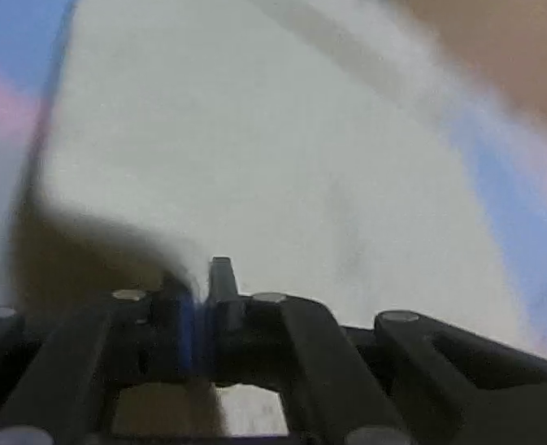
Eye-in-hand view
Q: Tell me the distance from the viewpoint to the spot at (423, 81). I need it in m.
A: 0.557
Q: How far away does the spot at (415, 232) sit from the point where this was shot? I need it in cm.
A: 36.2
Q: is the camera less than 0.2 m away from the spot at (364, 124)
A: nope
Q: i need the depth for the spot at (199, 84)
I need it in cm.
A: 28.0
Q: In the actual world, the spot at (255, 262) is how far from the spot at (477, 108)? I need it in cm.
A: 51.0
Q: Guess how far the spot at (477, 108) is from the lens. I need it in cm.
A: 66.5
